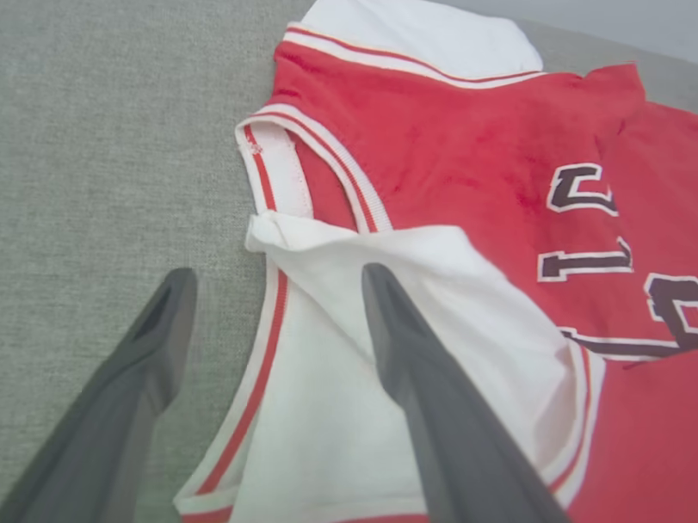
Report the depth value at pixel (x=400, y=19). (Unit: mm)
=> approximately 260 mm
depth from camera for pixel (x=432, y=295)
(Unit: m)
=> approximately 0.136 m
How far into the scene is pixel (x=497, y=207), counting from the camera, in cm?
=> approximately 20.6 cm
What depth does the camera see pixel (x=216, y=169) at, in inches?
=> approximately 7.0 in
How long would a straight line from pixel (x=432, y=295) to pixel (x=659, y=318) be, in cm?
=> approximately 13.4 cm
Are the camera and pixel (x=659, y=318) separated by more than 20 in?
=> no
